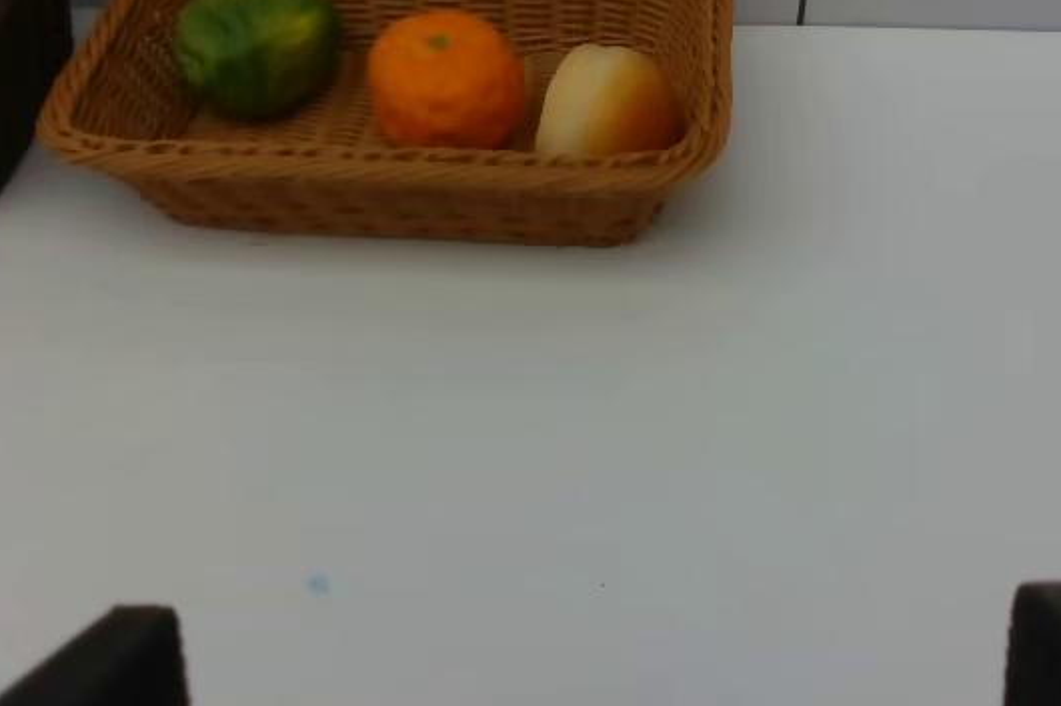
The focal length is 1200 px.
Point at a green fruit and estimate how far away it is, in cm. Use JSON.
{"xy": [259, 43], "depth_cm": 56.4}
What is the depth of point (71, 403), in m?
0.50
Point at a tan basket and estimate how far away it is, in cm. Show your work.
Pixel: (399, 193)
Endpoints: (60, 75), (732, 90)
Span in the image = sqrt((732 - 60)^2 + (90 - 75)^2) = 672 px
True span: about 29.7 cm
Depth = focal length * true span / span in the image = 1200 * 29.7 / 672 = 53.0 cm
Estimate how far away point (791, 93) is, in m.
0.63
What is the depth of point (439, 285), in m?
0.54
